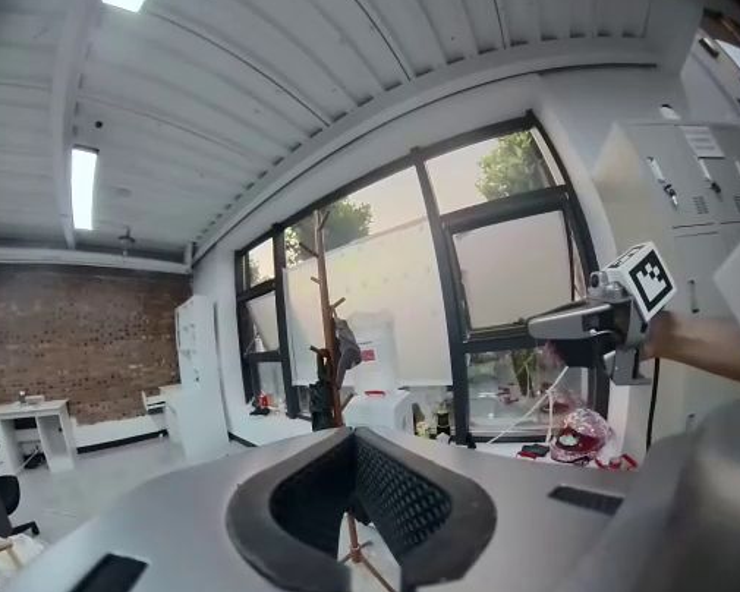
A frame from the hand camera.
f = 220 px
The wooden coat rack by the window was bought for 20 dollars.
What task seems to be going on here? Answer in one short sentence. Someone is holding up a second gripper with a marker cube on it, but the exact task isn't clear.
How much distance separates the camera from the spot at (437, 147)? 1.60 m
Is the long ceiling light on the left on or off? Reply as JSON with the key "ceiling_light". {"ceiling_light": "on"}
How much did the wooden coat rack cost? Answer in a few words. 20 dollars
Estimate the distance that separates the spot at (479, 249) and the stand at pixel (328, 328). 1.21 m
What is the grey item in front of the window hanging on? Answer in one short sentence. The grey item is hanging on the wooden coat rack.
